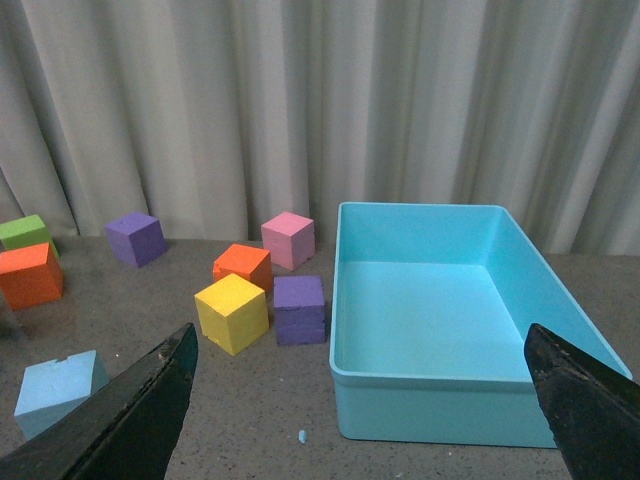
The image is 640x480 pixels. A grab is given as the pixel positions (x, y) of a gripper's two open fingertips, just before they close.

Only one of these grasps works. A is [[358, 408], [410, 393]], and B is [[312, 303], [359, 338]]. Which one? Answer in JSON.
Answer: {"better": "B", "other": "finger_hits_object"}

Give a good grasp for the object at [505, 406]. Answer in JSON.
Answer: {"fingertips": [[314, 308], [357, 341]]}

